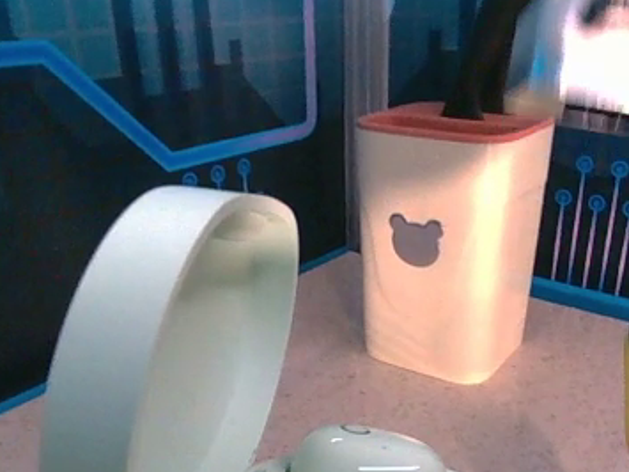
Question: Which way does the open case at <178, 377> travel if it's shoved outward, away from the photo's middle, right or left?
Answer: left

Question: When adding a border on one side to centre the cream holder at <479, 291>, which side gets the border, right or left?
Answer: right

